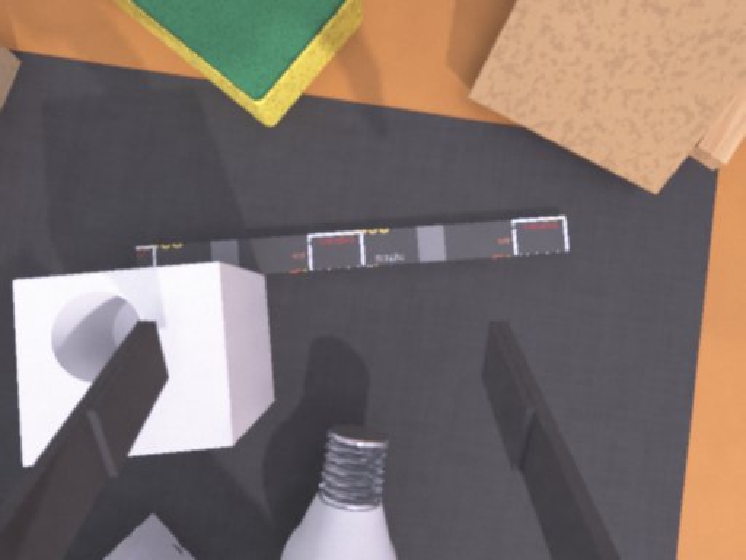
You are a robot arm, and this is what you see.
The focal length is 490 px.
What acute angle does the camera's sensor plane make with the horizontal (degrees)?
3 degrees
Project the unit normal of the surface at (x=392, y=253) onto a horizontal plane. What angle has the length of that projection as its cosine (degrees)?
90 degrees
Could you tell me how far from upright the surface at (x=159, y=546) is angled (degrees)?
0 degrees
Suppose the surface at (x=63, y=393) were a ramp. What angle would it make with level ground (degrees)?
0 degrees
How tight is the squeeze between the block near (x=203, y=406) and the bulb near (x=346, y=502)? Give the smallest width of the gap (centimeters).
2.7 centimeters
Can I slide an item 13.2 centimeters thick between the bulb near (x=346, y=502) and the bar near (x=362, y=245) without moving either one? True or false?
False
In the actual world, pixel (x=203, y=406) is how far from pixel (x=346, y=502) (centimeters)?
7.2 centimeters
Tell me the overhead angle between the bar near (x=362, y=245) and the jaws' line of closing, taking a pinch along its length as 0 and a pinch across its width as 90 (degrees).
4 degrees
